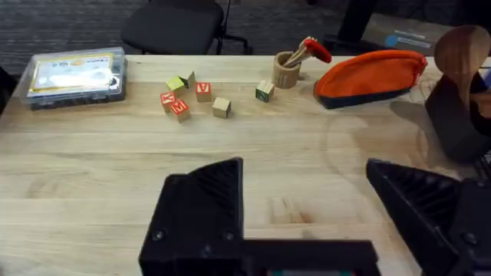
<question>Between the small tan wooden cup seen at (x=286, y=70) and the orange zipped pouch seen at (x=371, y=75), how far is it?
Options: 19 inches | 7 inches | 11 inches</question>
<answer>7 inches</answer>
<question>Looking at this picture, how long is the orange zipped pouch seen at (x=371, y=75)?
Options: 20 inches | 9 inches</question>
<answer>9 inches</answer>
